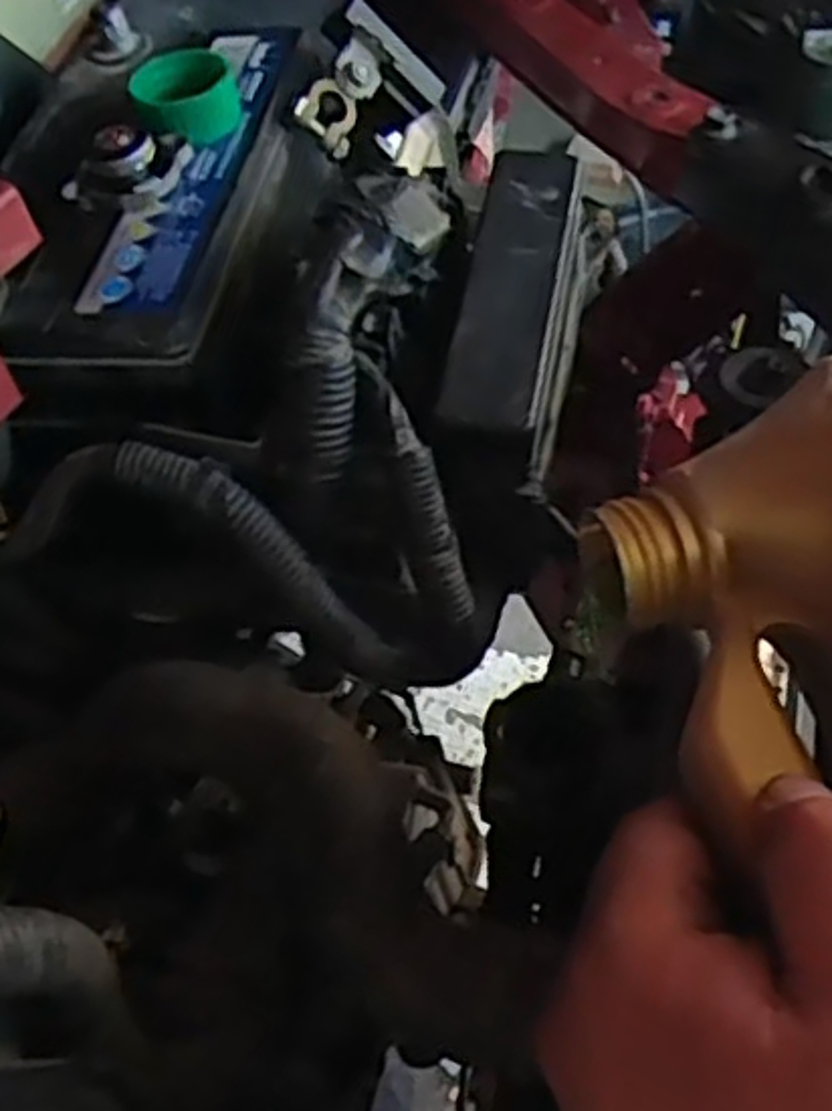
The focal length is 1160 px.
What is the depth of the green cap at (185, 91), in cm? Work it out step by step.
Endpoints: (129, 97), (241, 97)
Real span ≈ 5.0 cm
Apparent span = 241 - 129 = 112 px
Depth = focal length · real span / apparent span = 1160 · 5.0 / 112 = 51.8 cm
